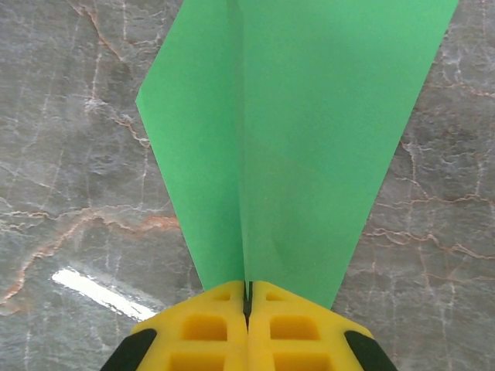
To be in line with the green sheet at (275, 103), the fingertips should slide 0.3 inches right.
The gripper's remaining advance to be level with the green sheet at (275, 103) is 1.7 inches.
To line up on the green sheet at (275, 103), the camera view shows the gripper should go up.
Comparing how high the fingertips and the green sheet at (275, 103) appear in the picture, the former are lower.
